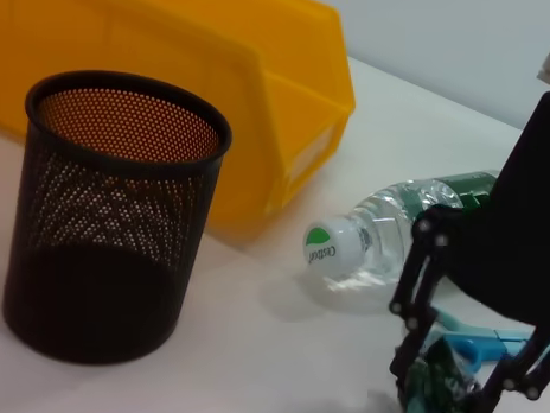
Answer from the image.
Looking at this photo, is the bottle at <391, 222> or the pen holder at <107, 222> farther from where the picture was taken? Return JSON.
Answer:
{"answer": "bottle"}
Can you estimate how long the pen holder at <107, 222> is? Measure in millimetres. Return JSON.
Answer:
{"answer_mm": 129}
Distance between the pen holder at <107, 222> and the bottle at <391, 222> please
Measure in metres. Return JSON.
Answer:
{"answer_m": 0.174}
